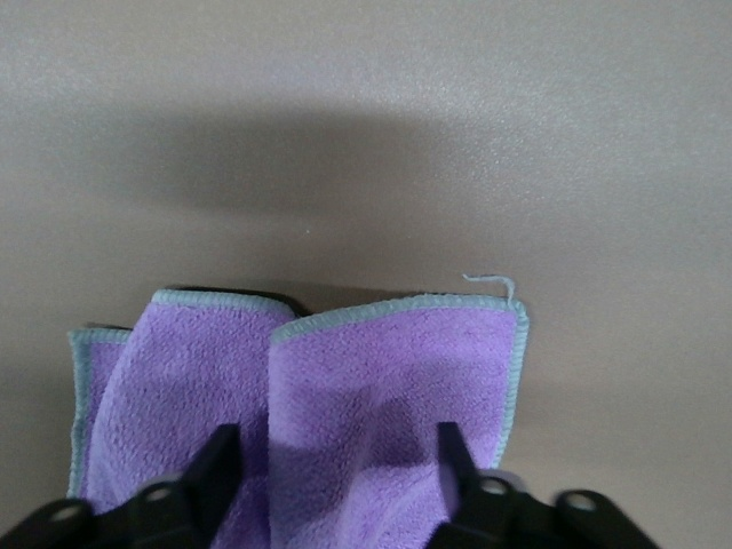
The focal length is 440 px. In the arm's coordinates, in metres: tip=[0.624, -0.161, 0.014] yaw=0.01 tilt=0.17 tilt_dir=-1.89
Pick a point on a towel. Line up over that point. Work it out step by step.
Towel: pixel (388, 367)
Spot straight below the gripper: (339, 437)
Gap right in the picture ~ 0.017 m
Gap up in the picture ~ 0.030 m
Picture right, in the arm's axes = (cos(yaw), sin(yaw)) = (cos(0.01), sin(0.01)) = (1.000, 0.010)
Picture up, in the arm's axes = (-sin(yaw), cos(yaw)) = (-0.010, 1.000)
Move = gap right * picture right + gap up * picture up = 0.017 * (1.000, 0.010) + 0.030 * (-0.010, 1.000) = (0.017, 0.030) m
Target = tip + move = (0.624, -0.161) + (0.017, 0.030) = (0.641, -0.131) m
Distance to move = sqrt(0.017**2 + 0.030**2) = 0.034 m
Lined up before moving (within 0.02 m)? 0.034 >= 0.02, so no
